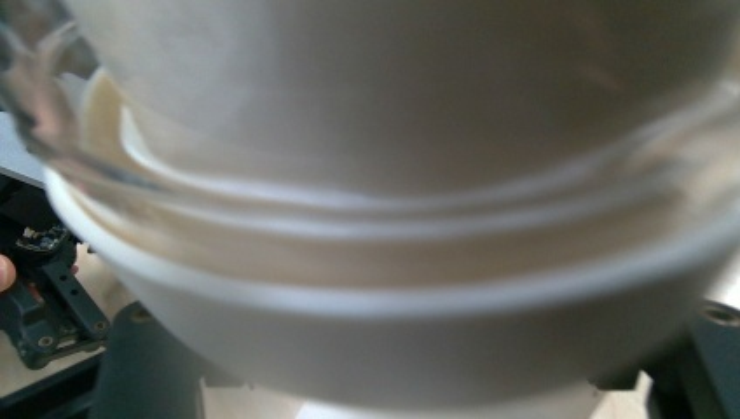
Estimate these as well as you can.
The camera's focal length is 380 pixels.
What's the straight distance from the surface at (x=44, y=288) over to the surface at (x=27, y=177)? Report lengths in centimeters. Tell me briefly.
Just about 6 centimetres.
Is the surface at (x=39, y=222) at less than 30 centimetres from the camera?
Yes
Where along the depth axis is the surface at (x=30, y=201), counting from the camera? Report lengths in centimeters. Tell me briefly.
20 centimetres or so.
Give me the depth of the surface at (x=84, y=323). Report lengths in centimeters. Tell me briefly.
Roughly 20 centimetres from the viewpoint.
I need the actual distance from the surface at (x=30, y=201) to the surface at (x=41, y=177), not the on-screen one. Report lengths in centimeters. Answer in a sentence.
They're about 3 centimetres apart.
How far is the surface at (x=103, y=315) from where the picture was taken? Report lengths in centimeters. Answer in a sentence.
It's roughly 21 centimetres from the lens.
